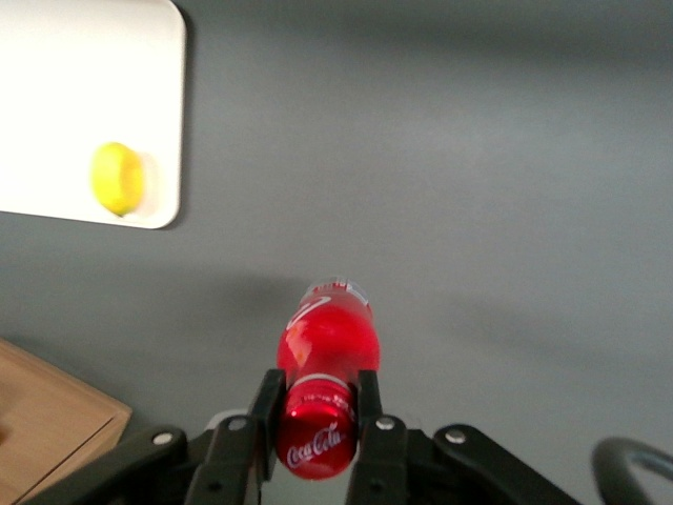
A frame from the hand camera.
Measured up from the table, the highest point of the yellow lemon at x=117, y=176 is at 5 cm.
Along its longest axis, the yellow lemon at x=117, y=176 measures 8 cm.
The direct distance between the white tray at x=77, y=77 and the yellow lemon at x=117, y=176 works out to 15 cm.
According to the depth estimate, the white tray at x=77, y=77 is 48 cm from the camera.
